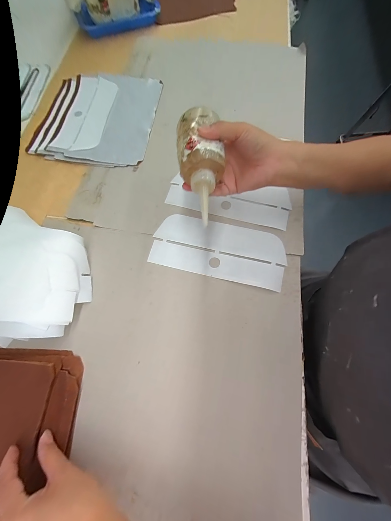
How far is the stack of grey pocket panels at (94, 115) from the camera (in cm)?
46.3
